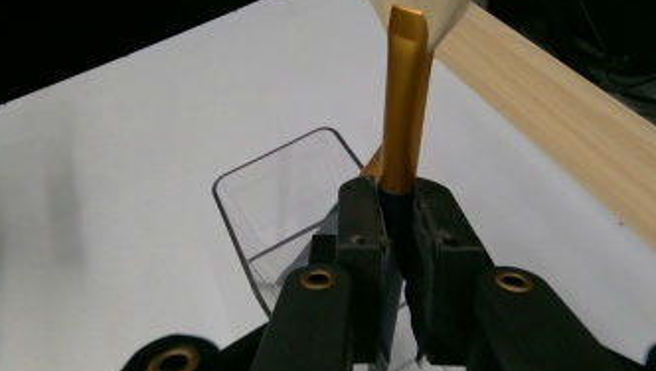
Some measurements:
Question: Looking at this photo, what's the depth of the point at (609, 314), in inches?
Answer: 8.7 in

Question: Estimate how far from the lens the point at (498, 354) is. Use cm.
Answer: 6.0 cm

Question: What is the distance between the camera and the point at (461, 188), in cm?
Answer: 28.5 cm

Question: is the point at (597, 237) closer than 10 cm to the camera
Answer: nope

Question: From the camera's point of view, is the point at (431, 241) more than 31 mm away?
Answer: yep

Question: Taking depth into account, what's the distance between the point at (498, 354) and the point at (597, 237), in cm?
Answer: 23.1 cm

